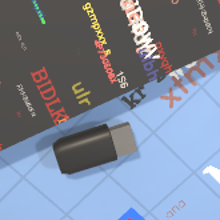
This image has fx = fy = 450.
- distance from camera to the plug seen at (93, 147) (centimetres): 31
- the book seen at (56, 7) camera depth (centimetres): 28
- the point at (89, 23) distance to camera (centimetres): 28
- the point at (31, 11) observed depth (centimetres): 28
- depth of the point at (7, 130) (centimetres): 29
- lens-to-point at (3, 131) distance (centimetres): 29
